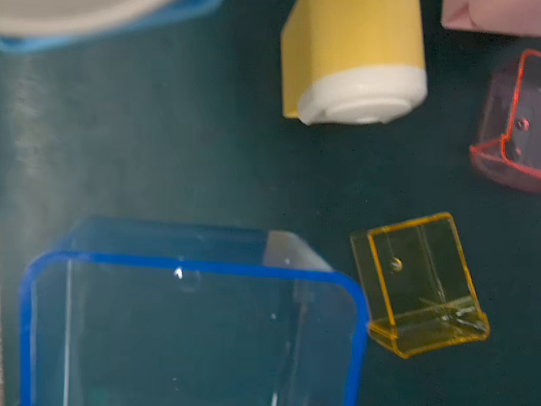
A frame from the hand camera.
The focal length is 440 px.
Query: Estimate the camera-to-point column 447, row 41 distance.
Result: Approx. 294 mm
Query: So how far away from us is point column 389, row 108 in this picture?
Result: Approx. 211 mm
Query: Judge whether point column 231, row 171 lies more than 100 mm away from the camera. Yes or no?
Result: Yes
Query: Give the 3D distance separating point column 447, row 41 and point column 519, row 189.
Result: Approx. 89 mm
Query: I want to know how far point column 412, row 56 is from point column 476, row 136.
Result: Approx. 108 mm
